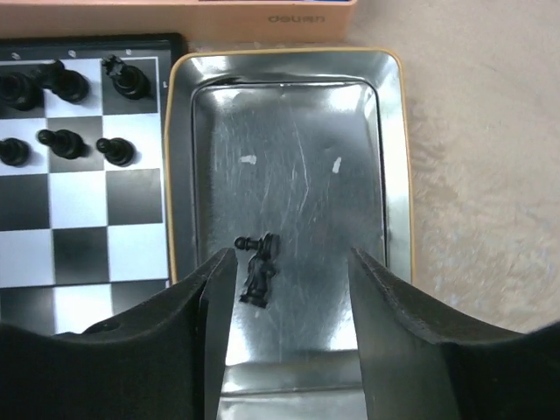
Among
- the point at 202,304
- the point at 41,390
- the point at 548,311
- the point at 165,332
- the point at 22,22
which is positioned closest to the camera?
the point at 41,390

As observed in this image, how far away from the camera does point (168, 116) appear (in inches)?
7.33

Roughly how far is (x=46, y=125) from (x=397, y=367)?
0.227 metres

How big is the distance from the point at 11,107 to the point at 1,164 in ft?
0.107

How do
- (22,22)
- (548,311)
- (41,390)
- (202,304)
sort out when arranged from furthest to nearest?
(548,311) → (22,22) → (202,304) → (41,390)

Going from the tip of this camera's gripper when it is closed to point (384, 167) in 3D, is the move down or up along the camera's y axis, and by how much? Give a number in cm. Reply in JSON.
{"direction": "up", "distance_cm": 4.3}

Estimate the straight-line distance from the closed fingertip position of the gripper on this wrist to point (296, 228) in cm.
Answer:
8.2

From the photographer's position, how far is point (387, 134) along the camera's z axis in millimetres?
227

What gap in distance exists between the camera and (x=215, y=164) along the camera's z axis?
0.762 feet

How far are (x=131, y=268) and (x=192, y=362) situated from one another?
0.481 ft

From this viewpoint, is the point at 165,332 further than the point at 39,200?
No

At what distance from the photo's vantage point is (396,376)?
0.251 feet

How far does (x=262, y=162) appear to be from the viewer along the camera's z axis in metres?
0.232

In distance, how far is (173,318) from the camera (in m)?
0.080

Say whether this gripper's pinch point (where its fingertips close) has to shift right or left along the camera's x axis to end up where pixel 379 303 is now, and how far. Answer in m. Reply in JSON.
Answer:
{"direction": "right", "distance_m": 0.020}

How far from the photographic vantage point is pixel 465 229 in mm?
234

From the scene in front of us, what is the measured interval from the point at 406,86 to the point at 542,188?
4.30 inches

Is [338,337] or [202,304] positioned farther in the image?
[338,337]

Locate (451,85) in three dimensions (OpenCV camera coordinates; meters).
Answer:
(0.108, -0.079, 0.237)

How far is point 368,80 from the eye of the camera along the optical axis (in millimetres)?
228

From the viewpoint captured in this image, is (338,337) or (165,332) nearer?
(165,332)

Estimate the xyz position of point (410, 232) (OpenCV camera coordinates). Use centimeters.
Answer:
(6.5, 1.1, 18.7)

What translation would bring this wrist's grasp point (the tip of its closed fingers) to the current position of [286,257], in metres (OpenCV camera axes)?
(-0.001, 0.011, 0.081)

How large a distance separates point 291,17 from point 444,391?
203 mm

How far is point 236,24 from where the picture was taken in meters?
0.215

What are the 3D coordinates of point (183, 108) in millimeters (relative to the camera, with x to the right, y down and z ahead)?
(-55, -58, 222)
